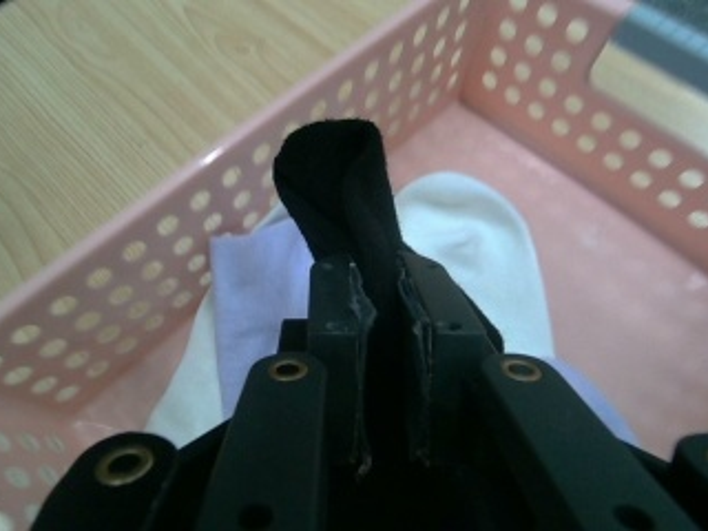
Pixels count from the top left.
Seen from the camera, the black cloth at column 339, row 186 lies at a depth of eleven centimetres.
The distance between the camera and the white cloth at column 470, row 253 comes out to twenty-three centimetres.
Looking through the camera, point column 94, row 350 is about nineteen centimetres away.
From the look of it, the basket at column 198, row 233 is nineteen centimetres from the camera.
